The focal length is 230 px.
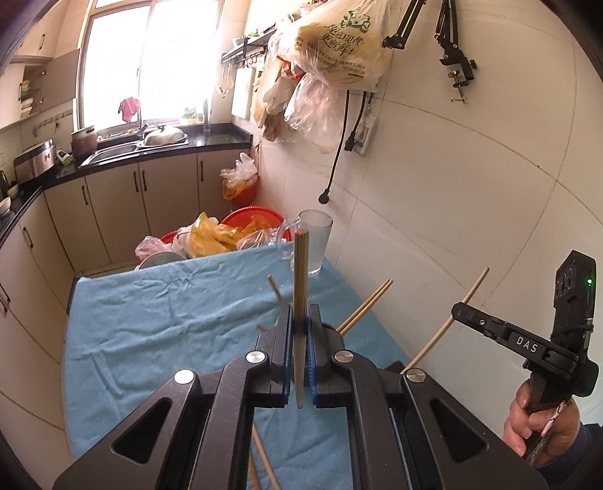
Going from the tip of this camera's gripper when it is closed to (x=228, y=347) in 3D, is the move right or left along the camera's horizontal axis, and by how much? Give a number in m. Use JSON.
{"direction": "left", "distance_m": 0.132}

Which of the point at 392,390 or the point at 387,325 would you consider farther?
the point at 387,325

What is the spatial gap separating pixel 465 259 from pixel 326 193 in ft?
1.56

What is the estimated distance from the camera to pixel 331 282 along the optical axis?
579mm

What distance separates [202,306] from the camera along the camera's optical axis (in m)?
0.45

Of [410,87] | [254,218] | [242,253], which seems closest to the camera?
[410,87]

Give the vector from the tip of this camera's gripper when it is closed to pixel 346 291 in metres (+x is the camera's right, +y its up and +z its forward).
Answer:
(0.116, -0.065, 0.433)

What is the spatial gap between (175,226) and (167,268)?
1.04 meters

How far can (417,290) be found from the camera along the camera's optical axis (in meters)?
0.53

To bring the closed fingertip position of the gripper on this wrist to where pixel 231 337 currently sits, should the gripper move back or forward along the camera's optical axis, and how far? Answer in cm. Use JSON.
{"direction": "forward", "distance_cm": 28.0}

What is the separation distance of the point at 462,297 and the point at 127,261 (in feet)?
6.02

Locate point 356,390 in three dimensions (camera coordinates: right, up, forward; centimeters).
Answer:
(1.7, -4.2, 5.9)

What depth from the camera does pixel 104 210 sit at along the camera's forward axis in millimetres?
1040

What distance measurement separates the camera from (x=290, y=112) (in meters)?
0.59

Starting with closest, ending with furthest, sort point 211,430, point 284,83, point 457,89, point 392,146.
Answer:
1. point 211,430
2. point 457,89
3. point 392,146
4. point 284,83

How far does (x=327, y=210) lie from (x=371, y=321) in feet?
1.40

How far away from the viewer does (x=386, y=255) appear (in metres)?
0.60

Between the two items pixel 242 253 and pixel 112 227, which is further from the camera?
pixel 112 227

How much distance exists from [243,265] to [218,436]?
547 mm

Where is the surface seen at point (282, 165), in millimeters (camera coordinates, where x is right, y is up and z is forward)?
(-82, 395, 1016)

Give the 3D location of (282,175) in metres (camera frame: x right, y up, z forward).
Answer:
(-0.078, 0.347, 1.030)

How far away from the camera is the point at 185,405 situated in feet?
0.16

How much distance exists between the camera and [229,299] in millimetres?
484

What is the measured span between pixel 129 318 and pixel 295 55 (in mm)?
715

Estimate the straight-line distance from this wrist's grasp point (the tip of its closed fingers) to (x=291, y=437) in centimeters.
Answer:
29.9

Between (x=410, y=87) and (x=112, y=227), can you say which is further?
(x=112, y=227)

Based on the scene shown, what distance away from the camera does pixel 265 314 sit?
46.9 cm
